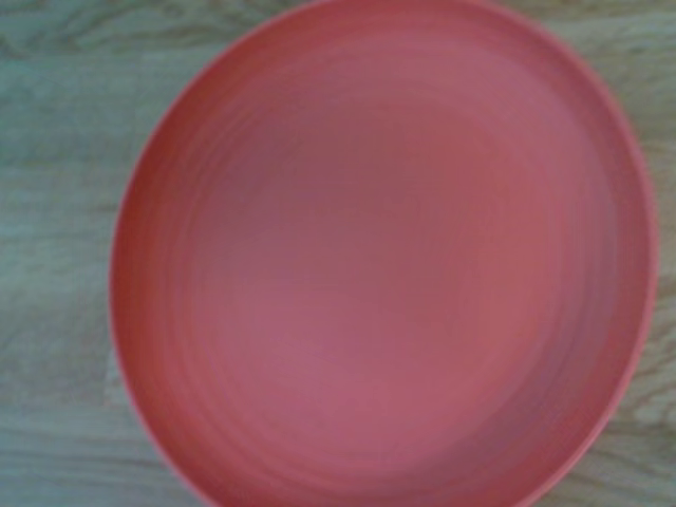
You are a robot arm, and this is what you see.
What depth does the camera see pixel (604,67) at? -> Looks like 25.3 centimetres.
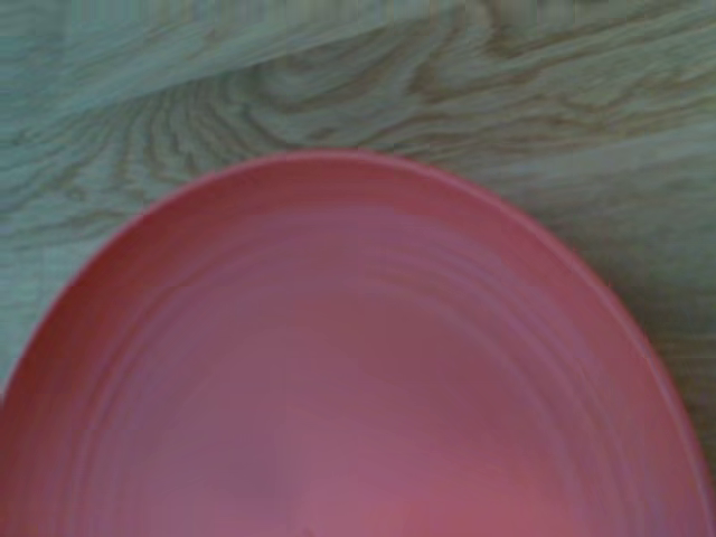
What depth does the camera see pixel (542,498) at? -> Looks like 16.8 centimetres.
